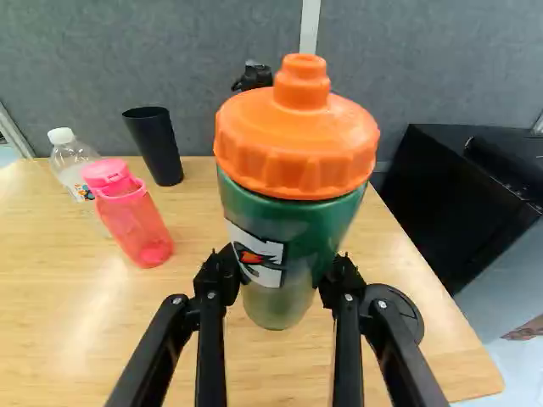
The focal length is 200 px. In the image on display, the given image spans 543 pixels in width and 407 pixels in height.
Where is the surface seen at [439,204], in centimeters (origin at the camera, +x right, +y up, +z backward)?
(41.0, 1.6, -51.7)

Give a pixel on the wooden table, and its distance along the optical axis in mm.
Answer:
[51,339], 253 mm

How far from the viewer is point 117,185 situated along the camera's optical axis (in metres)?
0.248

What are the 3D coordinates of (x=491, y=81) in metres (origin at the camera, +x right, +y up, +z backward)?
(0.621, 0.378, -0.570)

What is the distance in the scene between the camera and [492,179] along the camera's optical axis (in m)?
0.379

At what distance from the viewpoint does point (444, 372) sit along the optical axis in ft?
0.749

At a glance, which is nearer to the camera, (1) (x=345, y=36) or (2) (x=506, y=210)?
(2) (x=506, y=210)

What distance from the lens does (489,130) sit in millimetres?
585

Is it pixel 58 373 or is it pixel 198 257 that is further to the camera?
pixel 198 257

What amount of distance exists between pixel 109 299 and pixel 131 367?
0.947 feet

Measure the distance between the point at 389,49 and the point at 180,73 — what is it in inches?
21.44

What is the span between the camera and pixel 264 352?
9.78 inches

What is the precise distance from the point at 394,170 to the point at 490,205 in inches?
14.15

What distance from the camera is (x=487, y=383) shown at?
0.218m

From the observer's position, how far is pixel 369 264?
0.347 metres

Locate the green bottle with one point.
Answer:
[285, 217]

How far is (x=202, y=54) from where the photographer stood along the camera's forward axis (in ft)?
1.645

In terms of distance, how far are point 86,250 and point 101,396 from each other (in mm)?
253

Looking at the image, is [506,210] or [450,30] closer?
[506,210]
